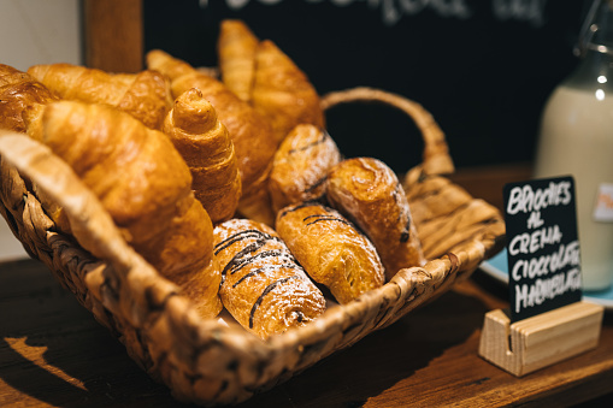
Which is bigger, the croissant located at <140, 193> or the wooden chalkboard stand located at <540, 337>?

The croissant, I'd say.

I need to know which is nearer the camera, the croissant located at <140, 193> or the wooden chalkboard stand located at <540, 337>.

It looks like the croissant is nearer.

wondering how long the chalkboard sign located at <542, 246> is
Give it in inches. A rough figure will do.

3 in end to end.

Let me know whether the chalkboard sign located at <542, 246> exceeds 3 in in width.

No

